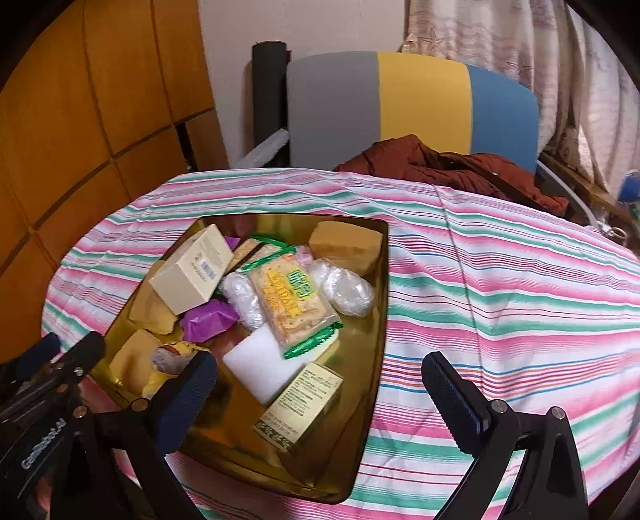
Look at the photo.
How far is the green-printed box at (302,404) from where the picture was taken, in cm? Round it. About 15 cm.
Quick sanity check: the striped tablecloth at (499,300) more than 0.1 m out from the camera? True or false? True.
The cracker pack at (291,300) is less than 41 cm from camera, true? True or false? True.
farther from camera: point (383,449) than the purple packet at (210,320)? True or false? False.
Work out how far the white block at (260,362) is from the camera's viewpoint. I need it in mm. About 188 mm.
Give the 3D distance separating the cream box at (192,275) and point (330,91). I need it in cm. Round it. About 92 cm.
